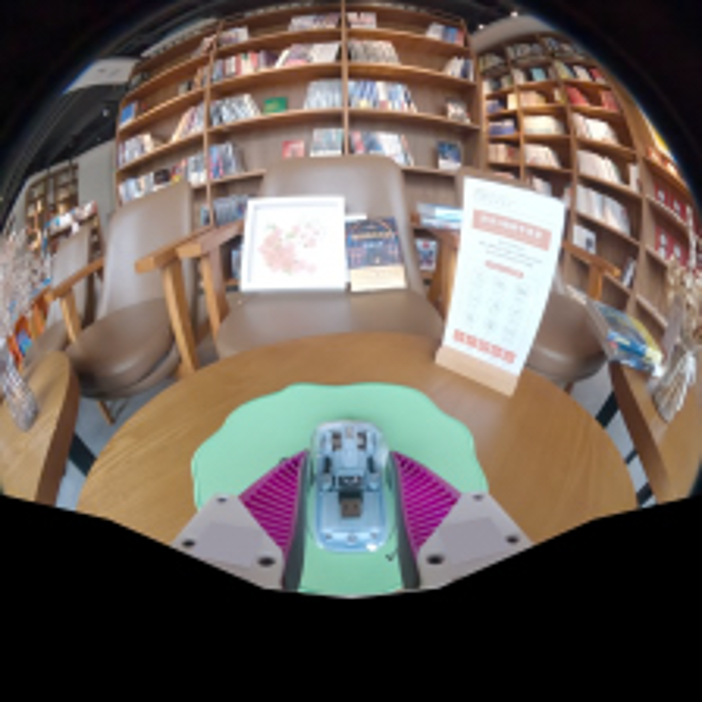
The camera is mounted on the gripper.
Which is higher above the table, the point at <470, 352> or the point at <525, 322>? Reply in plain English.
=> The one that's higher is the point at <525, 322>.
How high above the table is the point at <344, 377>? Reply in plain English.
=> Relative to the table, the height of the point at <344, 377> is 0.0 inches.
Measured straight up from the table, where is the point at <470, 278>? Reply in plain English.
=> Measured up from the table, the point at <470, 278> is at 4.4 inches.
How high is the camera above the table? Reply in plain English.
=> The lens's height over the table is 8.1 inches.
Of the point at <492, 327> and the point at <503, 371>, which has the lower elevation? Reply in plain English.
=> Of the point at <492, 327> and the point at <503, 371>, the point at <503, 371> is lower.
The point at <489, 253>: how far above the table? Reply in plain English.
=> Measured up from the table, the point at <489, 253> is at 5.7 inches.
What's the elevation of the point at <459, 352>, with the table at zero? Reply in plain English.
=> The point at <459, 352> is 0.8 inches above the table.
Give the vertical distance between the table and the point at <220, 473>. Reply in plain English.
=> Relative to the table, the height of the point at <220, 473> is 0.0 inches.
